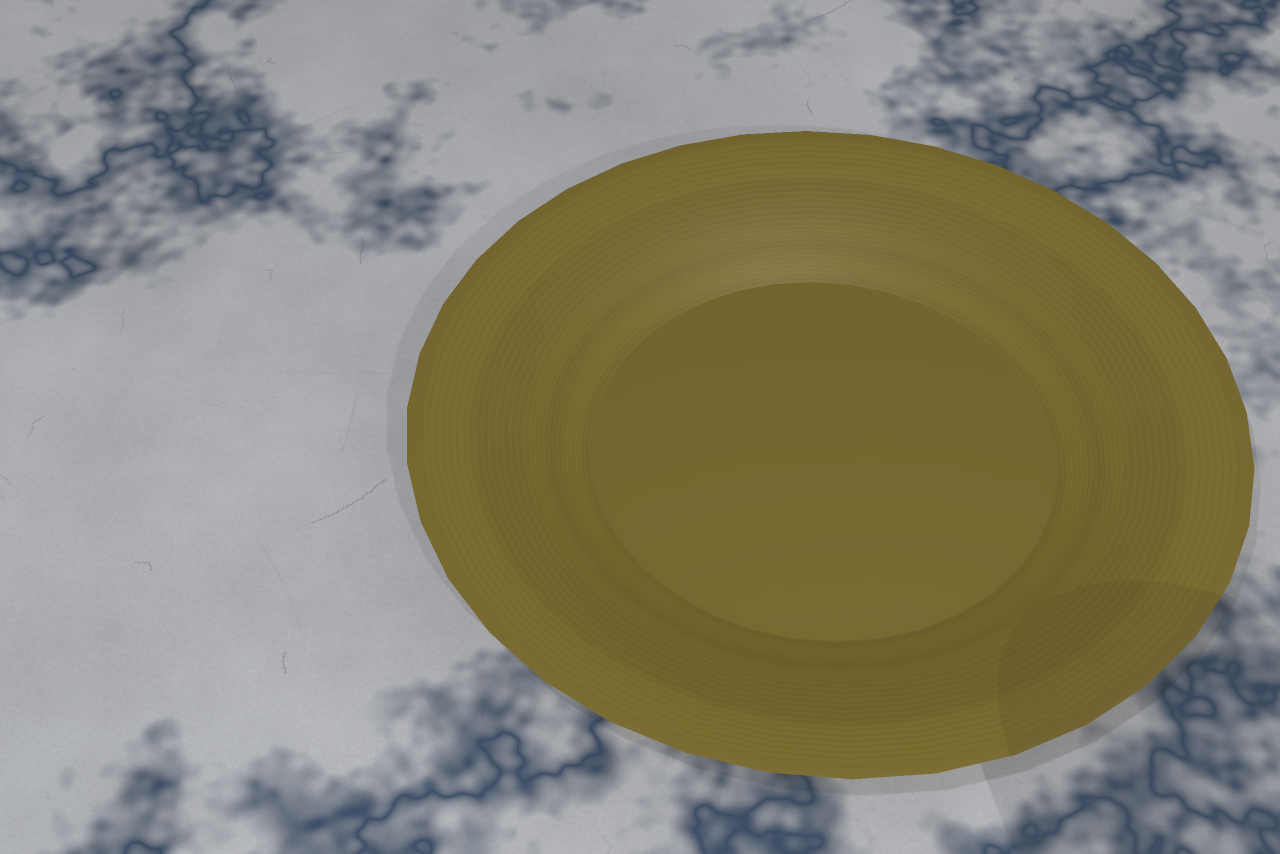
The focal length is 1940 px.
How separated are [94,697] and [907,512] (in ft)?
0.555

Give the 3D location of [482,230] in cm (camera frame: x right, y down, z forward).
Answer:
(-3.8, -4.7, 46.7)

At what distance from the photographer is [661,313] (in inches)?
17.40

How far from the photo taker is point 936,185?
17.94 inches

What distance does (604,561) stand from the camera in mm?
394

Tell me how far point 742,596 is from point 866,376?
0.067 meters

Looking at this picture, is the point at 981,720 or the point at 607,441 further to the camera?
the point at 607,441

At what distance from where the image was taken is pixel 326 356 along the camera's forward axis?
1.445 ft

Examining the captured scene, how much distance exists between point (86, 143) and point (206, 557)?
0.138m

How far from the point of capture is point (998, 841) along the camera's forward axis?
1.185 feet

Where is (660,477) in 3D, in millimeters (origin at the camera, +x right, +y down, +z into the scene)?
(4, 11, 412)

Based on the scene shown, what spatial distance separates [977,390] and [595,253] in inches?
3.62

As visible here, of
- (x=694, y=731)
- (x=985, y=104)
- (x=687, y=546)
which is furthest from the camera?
(x=985, y=104)

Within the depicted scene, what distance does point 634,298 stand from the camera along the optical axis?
441 mm

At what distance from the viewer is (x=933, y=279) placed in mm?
446

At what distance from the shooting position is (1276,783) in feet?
1.210

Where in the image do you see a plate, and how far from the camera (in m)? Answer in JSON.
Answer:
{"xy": [830, 454], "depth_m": 0.416}

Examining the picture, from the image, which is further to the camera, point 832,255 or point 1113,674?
point 832,255
